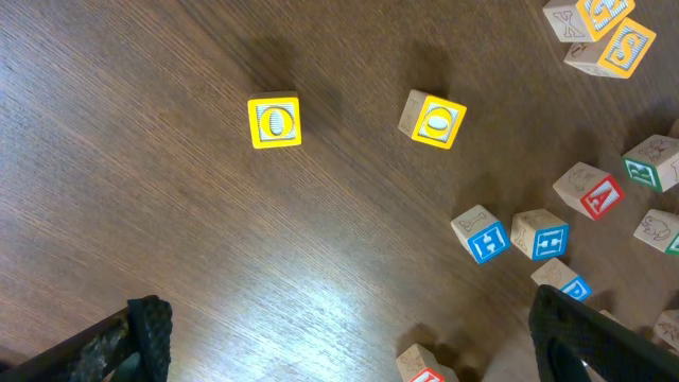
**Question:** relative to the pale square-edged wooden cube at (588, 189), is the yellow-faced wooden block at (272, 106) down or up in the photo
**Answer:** Up

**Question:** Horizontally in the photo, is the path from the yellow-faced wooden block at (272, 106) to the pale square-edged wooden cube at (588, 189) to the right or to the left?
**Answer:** Right

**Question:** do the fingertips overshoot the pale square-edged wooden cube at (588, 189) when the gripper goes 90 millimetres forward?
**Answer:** No

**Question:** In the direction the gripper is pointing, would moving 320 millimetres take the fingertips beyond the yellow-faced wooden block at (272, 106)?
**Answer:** Yes

